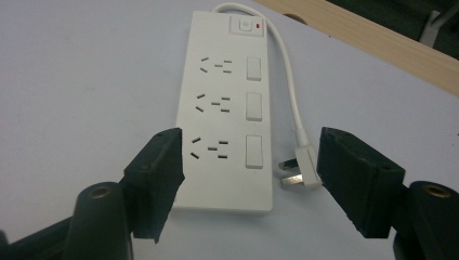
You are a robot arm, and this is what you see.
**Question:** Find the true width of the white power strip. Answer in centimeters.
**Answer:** 8.3

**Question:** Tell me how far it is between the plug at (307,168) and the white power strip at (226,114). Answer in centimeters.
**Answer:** 8.3

